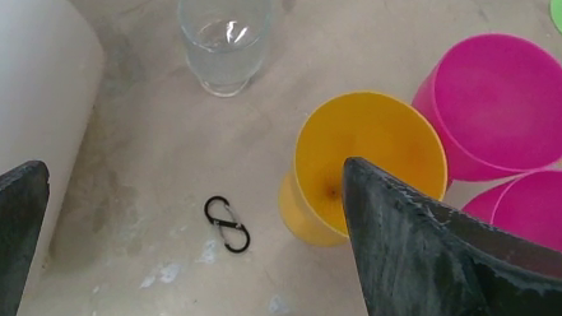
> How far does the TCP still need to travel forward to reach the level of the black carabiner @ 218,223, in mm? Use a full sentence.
Only counting the approach direction, the black carabiner @ 218,223 is forward of the fingertip plane by 115 millimeters.
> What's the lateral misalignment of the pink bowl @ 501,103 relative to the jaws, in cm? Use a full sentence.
The horizontal offset in the image from the tool tip to the pink bowl @ 501,103 is 19.7 centimeters to the right.
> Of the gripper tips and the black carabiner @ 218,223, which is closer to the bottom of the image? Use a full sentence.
The black carabiner @ 218,223 is nearer the bottom of the image than the gripper tips.
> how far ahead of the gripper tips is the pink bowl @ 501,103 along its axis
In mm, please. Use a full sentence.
The forward distance from the fingertips along the approach axis to the pink bowl @ 501,103 is 131 millimeters.
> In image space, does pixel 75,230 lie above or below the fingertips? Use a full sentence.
Pixel 75,230 appears below the fingertips in the image.
